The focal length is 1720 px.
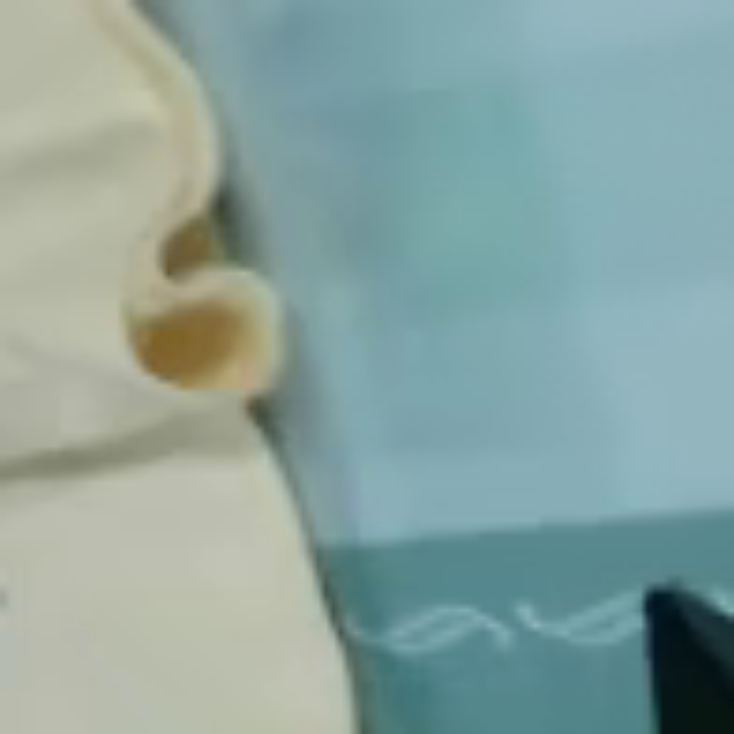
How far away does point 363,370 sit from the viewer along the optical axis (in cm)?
31.1

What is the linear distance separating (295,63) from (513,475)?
0.08 m

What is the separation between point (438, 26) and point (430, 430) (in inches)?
2.96

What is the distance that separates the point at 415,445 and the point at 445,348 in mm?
22

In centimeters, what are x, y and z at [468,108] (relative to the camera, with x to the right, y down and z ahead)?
(1.7, -4.2, 28.1)

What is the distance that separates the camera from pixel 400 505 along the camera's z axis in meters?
0.32

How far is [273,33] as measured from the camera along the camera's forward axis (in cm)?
29.0

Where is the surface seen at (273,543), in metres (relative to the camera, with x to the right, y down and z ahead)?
(-0.018, 0.034, 0.337)

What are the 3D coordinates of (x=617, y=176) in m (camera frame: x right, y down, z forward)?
(0.040, -0.031, 0.276)

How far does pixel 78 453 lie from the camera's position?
347 mm

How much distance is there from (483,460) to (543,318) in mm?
32

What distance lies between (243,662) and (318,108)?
0.12 meters

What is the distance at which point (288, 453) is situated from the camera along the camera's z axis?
12.85 inches

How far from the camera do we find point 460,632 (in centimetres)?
32.8

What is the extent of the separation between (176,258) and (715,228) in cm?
10.0

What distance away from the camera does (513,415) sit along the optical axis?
0.994ft

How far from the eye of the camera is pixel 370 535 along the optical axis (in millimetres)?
327

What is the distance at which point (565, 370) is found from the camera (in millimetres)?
295
